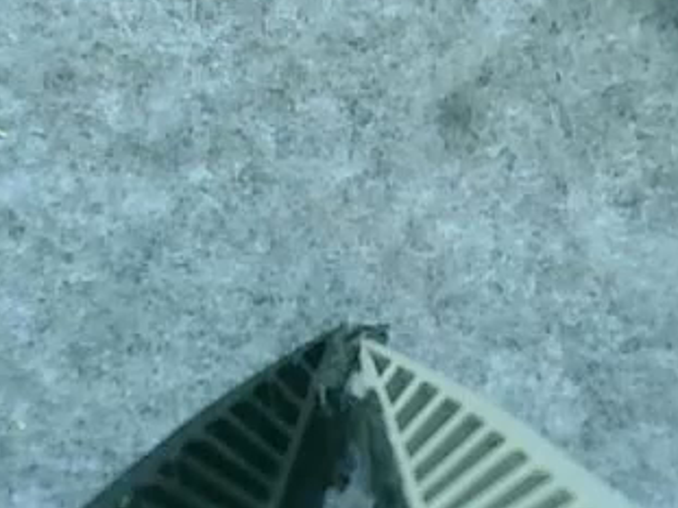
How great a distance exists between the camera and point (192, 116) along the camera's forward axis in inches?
5.57

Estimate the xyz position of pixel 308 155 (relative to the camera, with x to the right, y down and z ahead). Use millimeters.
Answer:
(-4, -14, 139)

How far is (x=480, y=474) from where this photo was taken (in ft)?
0.329

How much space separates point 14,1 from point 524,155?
0.253ft

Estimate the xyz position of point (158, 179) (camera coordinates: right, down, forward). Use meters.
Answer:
(-0.026, -0.011, 0.142)

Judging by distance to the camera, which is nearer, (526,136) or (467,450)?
(467,450)

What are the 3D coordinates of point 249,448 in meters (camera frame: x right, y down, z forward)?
(-0.010, 0.021, 0.108)

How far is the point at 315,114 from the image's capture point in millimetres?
140

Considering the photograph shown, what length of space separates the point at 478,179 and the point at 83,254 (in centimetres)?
5.7

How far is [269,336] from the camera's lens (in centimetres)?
13.9

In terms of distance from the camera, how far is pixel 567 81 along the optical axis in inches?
5.35

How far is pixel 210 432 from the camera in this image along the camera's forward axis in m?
0.110

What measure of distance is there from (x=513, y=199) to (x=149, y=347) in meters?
0.055

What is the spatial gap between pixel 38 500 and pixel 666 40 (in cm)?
10.8

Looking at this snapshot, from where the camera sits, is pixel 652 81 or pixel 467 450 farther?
pixel 652 81

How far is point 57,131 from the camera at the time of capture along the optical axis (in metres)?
0.143

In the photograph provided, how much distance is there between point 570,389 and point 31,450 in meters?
0.075

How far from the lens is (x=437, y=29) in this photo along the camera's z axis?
13.8 centimetres

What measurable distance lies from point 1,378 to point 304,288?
4.4cm

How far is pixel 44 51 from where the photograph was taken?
0.144 m
